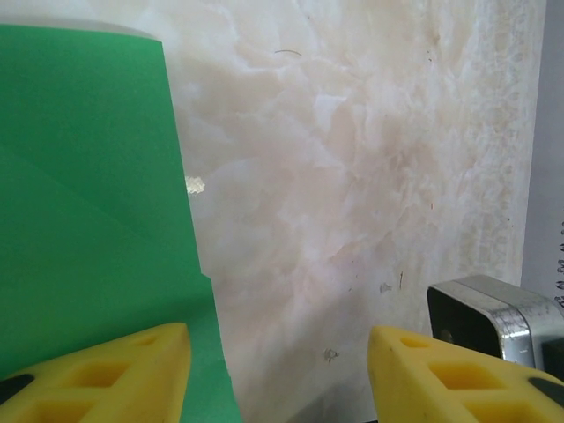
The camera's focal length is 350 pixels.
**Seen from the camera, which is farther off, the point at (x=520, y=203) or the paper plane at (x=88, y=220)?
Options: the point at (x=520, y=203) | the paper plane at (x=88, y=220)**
the point at (x=520, y=203)

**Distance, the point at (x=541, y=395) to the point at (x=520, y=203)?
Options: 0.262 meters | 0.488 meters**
0.488 meters

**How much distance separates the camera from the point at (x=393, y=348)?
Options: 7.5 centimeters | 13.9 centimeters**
7.5 centimeters

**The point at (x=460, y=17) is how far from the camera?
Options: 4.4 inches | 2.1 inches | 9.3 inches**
9.3 inches

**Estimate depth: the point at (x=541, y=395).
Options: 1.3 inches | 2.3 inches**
2.3 inches

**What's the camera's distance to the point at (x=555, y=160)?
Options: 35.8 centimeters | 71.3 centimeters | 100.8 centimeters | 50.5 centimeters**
50.5 centimeters

